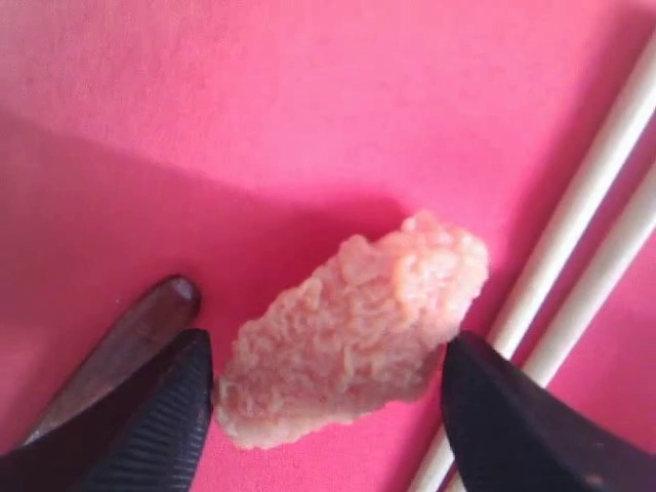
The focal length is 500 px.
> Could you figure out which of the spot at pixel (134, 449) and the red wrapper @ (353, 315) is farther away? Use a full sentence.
I can't spot any red wrapper.
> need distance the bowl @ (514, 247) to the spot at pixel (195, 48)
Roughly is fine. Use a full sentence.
I can't spot any bowl.
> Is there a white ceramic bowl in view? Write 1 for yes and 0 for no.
0
